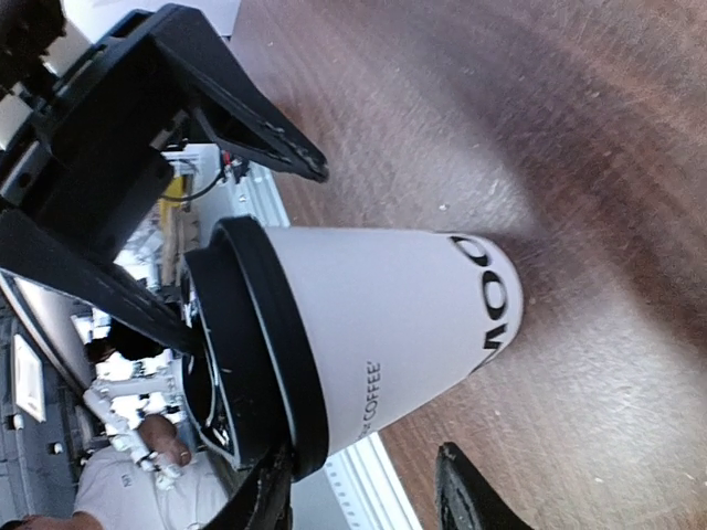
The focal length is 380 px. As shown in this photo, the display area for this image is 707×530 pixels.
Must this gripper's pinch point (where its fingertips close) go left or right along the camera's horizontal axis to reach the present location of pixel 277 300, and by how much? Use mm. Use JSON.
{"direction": "left", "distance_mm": 21}

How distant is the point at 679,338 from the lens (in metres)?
0.09

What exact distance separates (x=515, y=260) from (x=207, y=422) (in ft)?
0.45

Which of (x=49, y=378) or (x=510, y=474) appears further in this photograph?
(x=49, y=378)

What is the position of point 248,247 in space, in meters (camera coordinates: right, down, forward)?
(-0.028, -0.004, 0.091)

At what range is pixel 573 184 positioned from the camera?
0.12 metres

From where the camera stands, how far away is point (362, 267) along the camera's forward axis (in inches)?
4.11

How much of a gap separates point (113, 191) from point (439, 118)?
0.15 m

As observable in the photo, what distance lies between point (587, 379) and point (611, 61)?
123 millimetres

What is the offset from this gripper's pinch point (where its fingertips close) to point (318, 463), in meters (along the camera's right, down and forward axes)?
(-0.013, 0.000, -0.001)

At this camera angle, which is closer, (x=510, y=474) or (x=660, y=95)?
(x=660, y=95)

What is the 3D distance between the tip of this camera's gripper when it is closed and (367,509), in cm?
25.2

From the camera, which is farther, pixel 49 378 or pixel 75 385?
pixel 75 385

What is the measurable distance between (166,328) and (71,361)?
193.93 inches

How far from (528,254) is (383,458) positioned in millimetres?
194

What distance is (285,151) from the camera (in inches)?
4.59

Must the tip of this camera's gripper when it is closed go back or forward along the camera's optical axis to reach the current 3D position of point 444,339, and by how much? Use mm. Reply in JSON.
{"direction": "forward", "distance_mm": 20}

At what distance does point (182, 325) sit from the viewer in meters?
0.11

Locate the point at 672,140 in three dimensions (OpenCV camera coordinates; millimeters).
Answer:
(104, -40, 90)

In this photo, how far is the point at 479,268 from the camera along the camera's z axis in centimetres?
13.2

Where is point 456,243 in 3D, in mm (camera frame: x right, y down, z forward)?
(37, -7, 138)

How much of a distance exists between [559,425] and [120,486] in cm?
109.8

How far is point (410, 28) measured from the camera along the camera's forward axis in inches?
7.31

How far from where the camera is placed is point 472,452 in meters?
0.18

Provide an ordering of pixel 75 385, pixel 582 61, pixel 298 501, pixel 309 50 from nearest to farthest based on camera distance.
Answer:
pixel 582 61, pixel 309 50, pixel 298 501, pixel 75 385

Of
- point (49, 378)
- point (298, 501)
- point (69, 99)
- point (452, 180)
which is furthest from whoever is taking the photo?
point (49, 378)

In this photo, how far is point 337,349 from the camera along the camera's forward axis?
0.294 feet
